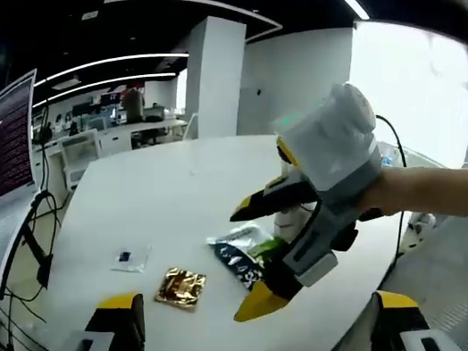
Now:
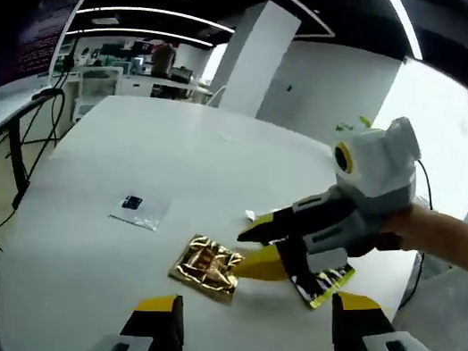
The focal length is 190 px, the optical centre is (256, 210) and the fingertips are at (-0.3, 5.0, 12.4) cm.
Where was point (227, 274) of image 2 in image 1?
[193, 290]
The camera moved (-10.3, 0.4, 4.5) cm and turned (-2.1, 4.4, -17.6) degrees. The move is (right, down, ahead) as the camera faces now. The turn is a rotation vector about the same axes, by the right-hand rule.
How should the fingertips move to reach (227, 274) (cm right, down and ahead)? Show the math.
In image 1: (193, 290)
Lens distortion: too large to triangulate
Depth ≈ 18.2 cm
Right of the camera ≈ -2.9 cm
Down from the camera ≈ 6.4 cm
Offset = (right, down, depth) - fingertips = (-2.9, 6.4, 18.2) - (-0.3, 5.0, 12.4) = (-2.6, 1.4, 5.8) cm
Would the fingertips close on that exact spot? no
